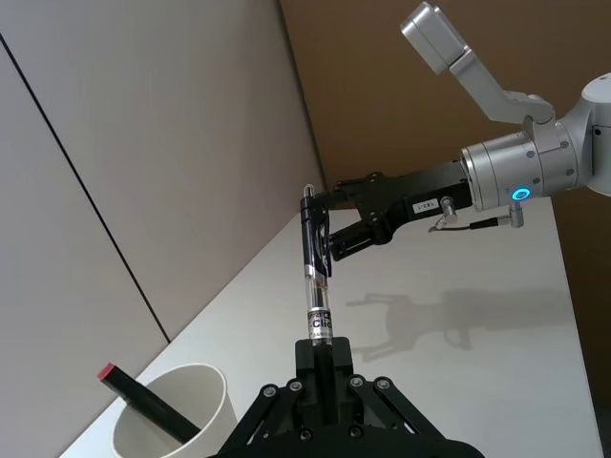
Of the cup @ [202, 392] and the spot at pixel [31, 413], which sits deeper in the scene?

The spot at pixel [31, 413].

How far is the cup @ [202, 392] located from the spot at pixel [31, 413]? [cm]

About 22.7 centimeters apart.

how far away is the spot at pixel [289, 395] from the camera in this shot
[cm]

14.1 centimeters from the camera.

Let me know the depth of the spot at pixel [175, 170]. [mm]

Approximately 576 millimeters.

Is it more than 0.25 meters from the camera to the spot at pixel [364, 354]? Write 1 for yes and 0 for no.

1

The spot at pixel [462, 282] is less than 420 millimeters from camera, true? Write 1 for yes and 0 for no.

0

